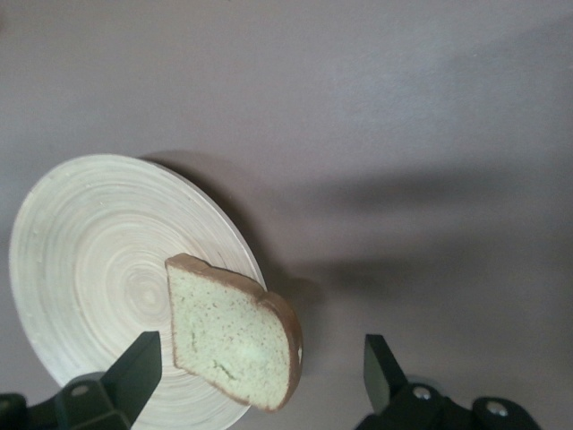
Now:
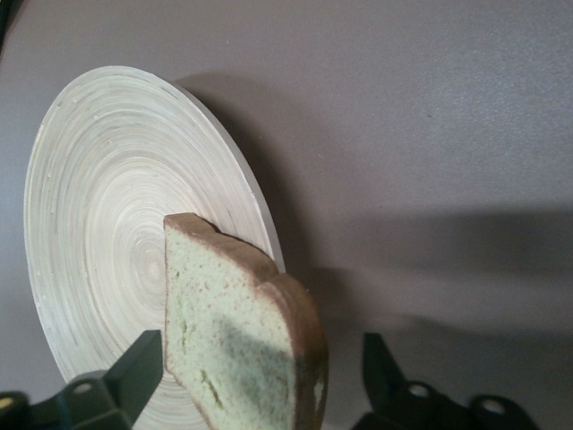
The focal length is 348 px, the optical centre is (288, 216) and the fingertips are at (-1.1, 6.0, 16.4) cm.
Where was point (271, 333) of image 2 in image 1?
[270, 327]
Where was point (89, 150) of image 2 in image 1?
[78, 210]
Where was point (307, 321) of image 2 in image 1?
[290, 317]
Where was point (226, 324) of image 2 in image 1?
[235, 327]
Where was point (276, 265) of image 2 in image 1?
[262, 286]
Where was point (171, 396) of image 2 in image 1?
[177, 386]
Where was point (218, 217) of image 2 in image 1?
[208, 256]
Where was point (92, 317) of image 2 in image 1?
[90, 342]
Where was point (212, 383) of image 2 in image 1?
[224, 366]
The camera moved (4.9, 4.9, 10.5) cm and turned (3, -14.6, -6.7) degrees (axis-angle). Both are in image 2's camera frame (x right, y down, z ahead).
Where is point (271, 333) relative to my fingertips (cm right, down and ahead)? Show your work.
In image 1: (270, 327)
Lens distortion: small
Without the rotation = (270, 327) rotated by (-3, 14.6, 6.7) degrees = (345, 352)
Disparity in x = 345 - 271 = 74 px
Pixels from centre = 345 - 288 = 57 px
Depth = (focal length × move right - pixels from centre × move ahead) / disparity = (348 × 4.9 - 57 × 10.5) / 74 = (1705.2 - 598.5) / 74 = 1106.7 / 74 = 15.0 cm
Right of the camera = (x - centre x) × depth / focal length = (271 - 288) × 15.0 / 348 = -0.7 cm
Down from the camera = (y - centre y) × depth / focal length = (333 - 216) × 15.0 / 348 = 5.0 cm
From the fingertips = (right, down, depth) - fingertips = (-0.7, 5.0, 15.0) - (-1.1, 6.0, 16.4) = (0.4, -1.0, -1.4) cm
If I closed now, would that point be between the fingertips? maybe
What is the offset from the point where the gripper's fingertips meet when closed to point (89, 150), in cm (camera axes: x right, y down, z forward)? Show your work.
In image 1: (78, 210)
Lens distortion: small
Without the rotation = (78, 210) rotated by (-3, 14.6, 6.7) degrees = (186, 211)
Disparity in x = 186 - 89 = 97 px
Pixels from centre = 186 - 288 = -102 px
Depth = (focal length × move right - pixels from centre × move ahead) / disparity = (348 × 4.9 - (-102) × 10.5) / 97 = (1705.2 - (-1071)) / 97 = 2776.2 / 97 = 28.6 cm
Right of the camera ≈ -16.6 cm
Down from the camera ≈ -5.5 cm
From the fingertips = (right, down, depth) - fingertips = (-16.6, -5.5, 28.6) - (-1.1, 6.0, 16.4) = (-15.5, -11.5, 12.2) cm
If I closed now, would that point be between the fingertips? no
